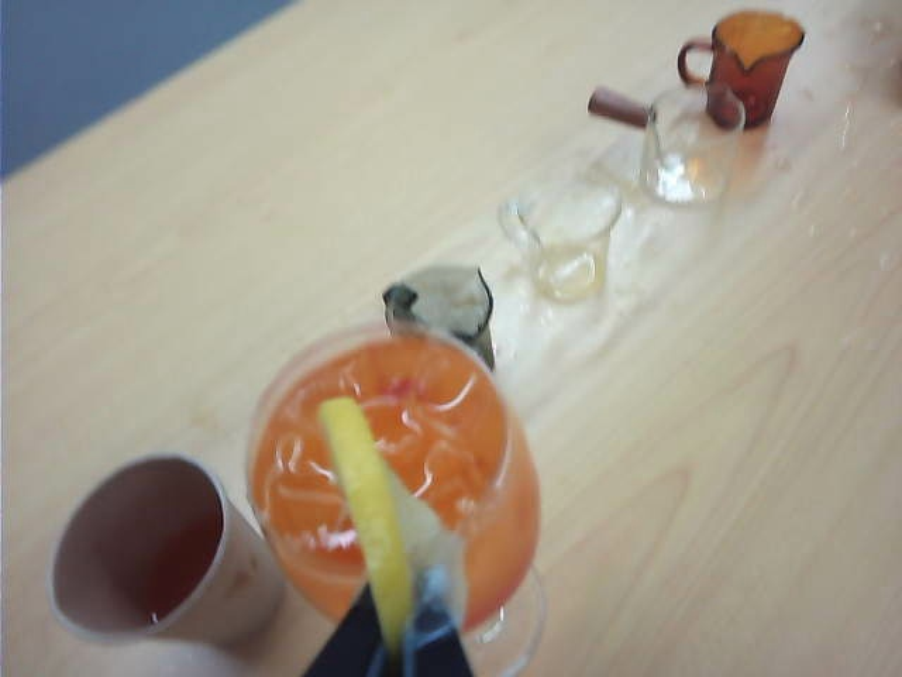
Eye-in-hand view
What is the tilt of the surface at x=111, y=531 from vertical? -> 8 deg
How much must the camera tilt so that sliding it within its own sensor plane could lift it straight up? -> 55 deg
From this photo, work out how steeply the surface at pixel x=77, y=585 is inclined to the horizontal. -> 81 deg
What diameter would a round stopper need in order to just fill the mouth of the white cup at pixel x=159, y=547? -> 69 millimeters
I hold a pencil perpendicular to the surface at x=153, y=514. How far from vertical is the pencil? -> 84 deg
